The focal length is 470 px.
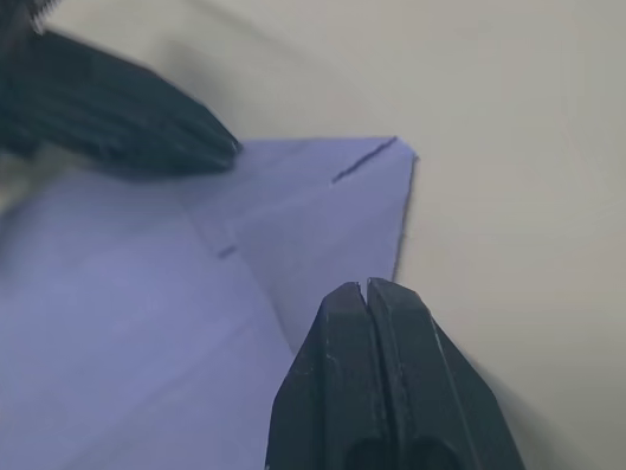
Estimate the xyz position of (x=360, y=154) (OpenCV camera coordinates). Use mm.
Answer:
(14, -23, 134)

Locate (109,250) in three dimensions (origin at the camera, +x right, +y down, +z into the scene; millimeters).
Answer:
(-65, 5, 149)

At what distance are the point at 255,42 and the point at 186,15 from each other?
42mm

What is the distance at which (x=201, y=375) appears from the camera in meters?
0.11

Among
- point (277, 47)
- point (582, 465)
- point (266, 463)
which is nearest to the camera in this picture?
point (266, 463)

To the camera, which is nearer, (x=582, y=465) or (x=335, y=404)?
(x=335, y=404)

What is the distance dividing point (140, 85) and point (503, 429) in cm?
13.3

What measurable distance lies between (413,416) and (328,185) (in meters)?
0.09

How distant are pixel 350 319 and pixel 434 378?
1.6 cm

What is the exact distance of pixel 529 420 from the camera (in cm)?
8.9

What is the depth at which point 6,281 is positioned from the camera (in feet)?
0.50

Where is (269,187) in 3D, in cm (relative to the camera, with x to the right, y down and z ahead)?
(-1.3, -1.4, 14.3)

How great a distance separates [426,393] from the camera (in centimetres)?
6.1

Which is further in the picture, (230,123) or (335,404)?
(230,123)

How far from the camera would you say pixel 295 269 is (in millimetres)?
124

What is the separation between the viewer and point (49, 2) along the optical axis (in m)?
0.15

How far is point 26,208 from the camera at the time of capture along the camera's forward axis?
0.530 ft

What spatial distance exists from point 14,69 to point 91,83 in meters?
0.02

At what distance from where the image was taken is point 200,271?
135 millimetres

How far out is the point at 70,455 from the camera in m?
0.12

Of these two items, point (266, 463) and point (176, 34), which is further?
point (176, 34)

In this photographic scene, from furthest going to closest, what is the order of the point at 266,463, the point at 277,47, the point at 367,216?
1. the point at 277,47
2. the point at 367,216
3. the point at 266,463

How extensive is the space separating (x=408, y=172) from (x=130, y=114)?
0.08 metres
